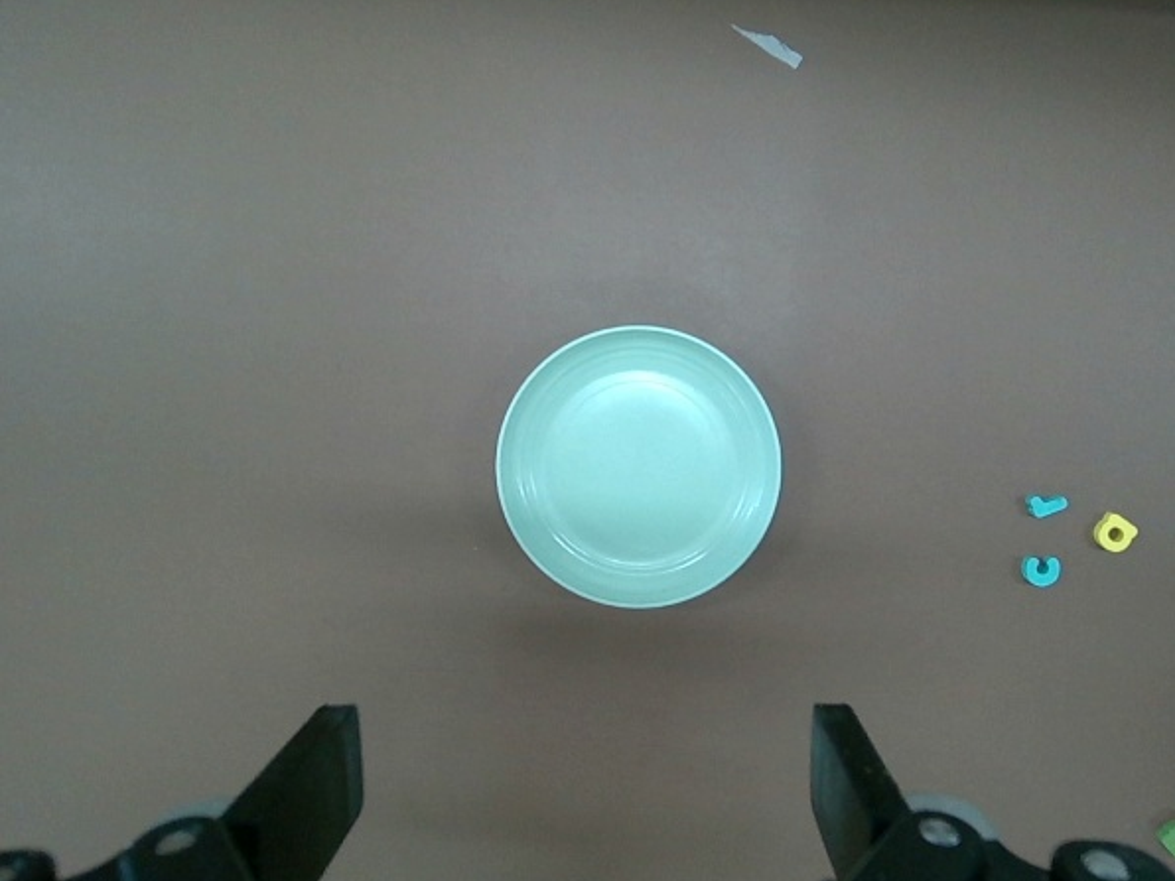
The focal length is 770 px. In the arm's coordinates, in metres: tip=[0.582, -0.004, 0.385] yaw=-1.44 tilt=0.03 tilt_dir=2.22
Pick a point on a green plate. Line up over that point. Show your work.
Green plate: pixel (637, 458)
Going straight down, the gripper lands at: (638, 463)
Offset right in the image ≈ -0.001 m
Offset up in the image ≈ 0.003 m
Image right, in the arm's axes = (cos(yaw), sin(yaw)) = (cos(-1.44), sin(-1.44)) = (0.130, -0.991)
Image up, in the arm's axes = (-sin(yaw), cos(yaw)) = (0.991, 0.130)
Move = offset right × image right + offset up × image up = -0.001 × (0.130, -0.991) + 0.003 × (0.991, 0.130) = (0.003, 0.001) m
Target = tip + move = (0.582, -0.004) + (0.003, 0.001) = (0.585, -0.003) m
Distance to move = √(0.003² + 0.001²) = 0.003 m
Lined up already (within 0.02 m)? 0.003 < 0.02, so yes
